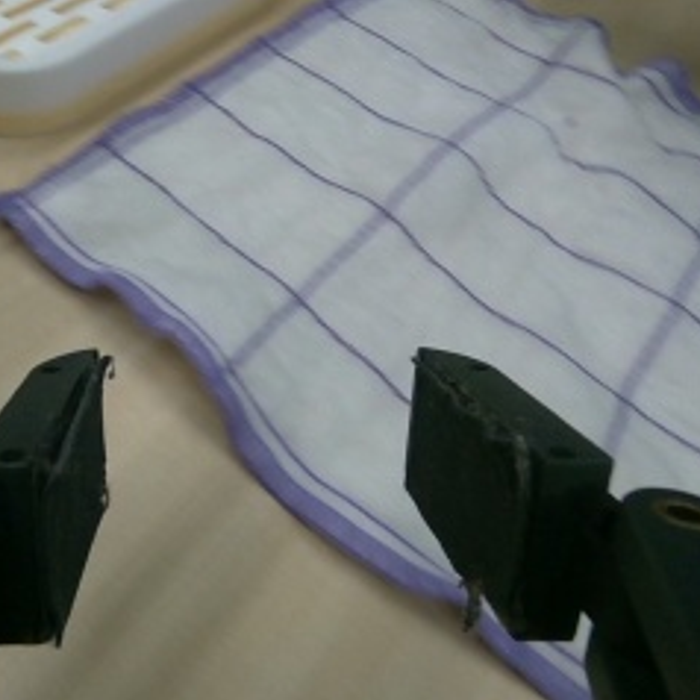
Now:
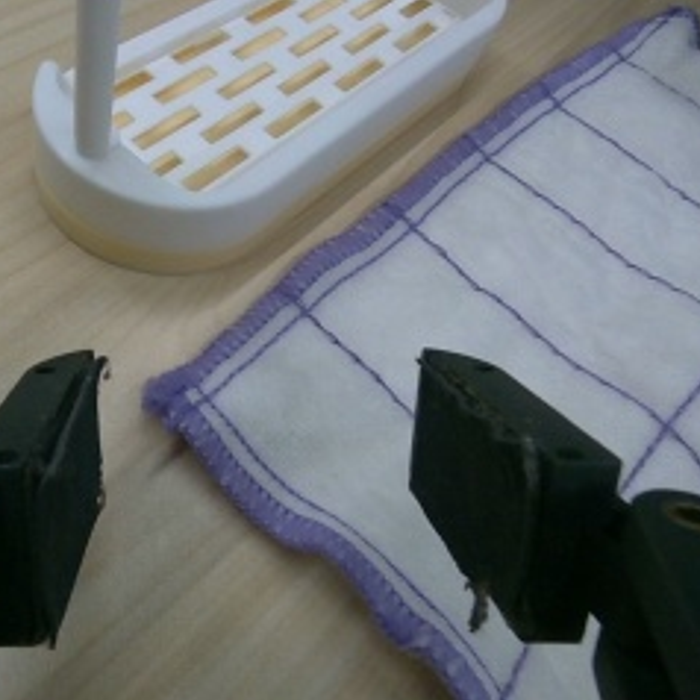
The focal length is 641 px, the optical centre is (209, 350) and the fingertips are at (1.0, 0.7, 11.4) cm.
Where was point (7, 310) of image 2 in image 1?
out of view
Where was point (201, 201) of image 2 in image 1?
[21, 66]
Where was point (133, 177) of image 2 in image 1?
out of view
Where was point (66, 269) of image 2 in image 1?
out of view
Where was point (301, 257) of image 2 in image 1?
[115, 120]
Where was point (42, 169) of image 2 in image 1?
out of view
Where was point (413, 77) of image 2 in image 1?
out of view
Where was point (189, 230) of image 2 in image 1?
[16, 92]
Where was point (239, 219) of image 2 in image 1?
[56, 84]
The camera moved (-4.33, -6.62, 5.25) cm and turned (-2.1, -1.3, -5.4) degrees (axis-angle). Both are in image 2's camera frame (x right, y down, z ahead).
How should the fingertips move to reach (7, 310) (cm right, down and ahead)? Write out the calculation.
In image 1: out of view, so can't triangulate
Estimated depth ≈ 14.7 cm
Right of the camera = (x - centre x) · depth / focal length = (7 - 209) · 14.7 / 641 = -4.6 cm
Down from the camera = (y - centre y) · depth / focal length = (310 - 350) · 14.7 / 641 = -0.9 cm
From the fingertips = (right, down, depth) - fingertips = (-4.6, -0.9, 14.7) - (1.0, 0.7, 11.4) = (-5.6, -1.6, 3.3) cm
Between the fingers? no
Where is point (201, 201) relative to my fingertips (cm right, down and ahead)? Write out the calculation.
In image 1: (21, 66)
Lens distortion: small
Without the rotation = (21, 66) rotated by (2.1, 1.3, 5.4) degrees = (62, 23)
Disparity in y = 23 - 201 = -178 px
Pixels from centre = 23 - 350 = -327 px
Depth = (focal length · move down - pixels from centre · move ahead) / disparity = (641 · (-6.62) - (-327) · 5.25) / (-178) = (-4243.42 - (-1716.75)) / (-178) = -2526.67 / (-178) = 14.2 cm
Right of the camera = (x - centre x) · depth / focal length = (201 - 209) · 14.2 / 641 = -0.2 cm
Down from the camera = (y - centre y) · depth / focal length = (201 - 350) · 14.2 / 641 = -3.3 cm
From the fingertips = (right, down, depth) - fingertips = (-0.2, -3.3, 14.2) - (1.0, 0.7, 11.4) = (-1.2, -4.0, 2.8) cm
Between the fingers? no
